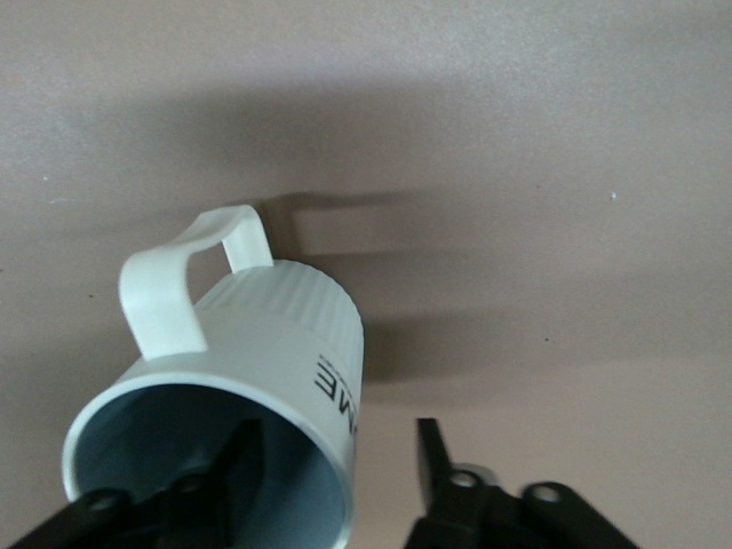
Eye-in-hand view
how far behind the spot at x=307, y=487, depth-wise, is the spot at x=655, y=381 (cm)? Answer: 5.6 centimeters
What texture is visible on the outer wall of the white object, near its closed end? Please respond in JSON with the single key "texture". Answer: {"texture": "ridged"}
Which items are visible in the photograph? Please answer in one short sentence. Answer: A white mug with a handle and two black gripper fingers are visible against a plain beige-grey surface.
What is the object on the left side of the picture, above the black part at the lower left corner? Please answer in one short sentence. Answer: It is a white mug lying on its side.
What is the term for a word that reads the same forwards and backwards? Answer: A palindrome
